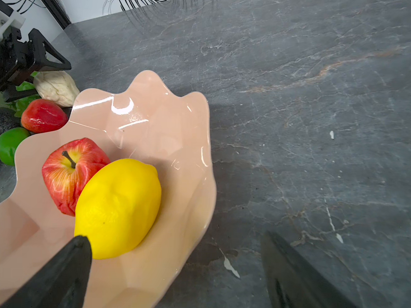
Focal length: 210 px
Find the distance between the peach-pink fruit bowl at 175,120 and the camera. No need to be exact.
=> 238mm
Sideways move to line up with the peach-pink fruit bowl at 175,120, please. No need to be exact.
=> right 2mm
